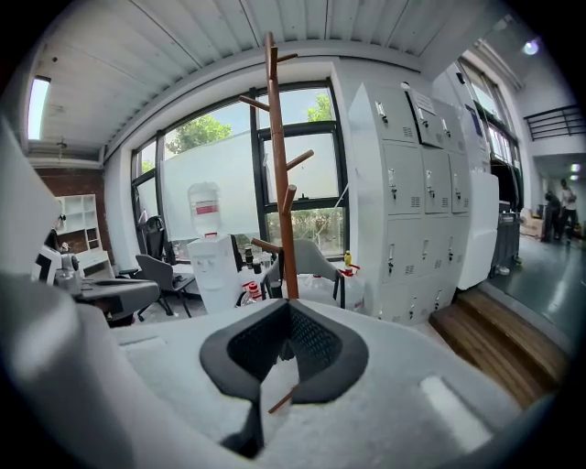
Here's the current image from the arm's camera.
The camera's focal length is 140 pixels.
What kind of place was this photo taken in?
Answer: An office or workshop space
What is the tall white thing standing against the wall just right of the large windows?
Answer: It is a set of white lockers.
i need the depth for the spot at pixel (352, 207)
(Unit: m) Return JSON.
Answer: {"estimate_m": 1.25}
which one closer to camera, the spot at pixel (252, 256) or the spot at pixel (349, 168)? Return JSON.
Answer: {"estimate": "spot at pixel (349, 168)"}
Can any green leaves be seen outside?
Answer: Yes, there are green leaves outside.
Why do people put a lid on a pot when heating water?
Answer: A lid keeps the heat in, so the water boils sooner.
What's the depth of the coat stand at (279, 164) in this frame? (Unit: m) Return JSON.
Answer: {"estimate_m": 0.32}
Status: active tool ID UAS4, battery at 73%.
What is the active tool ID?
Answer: The active tool ID is UAS4.
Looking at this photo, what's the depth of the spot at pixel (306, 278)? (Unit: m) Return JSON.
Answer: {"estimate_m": 1.14}
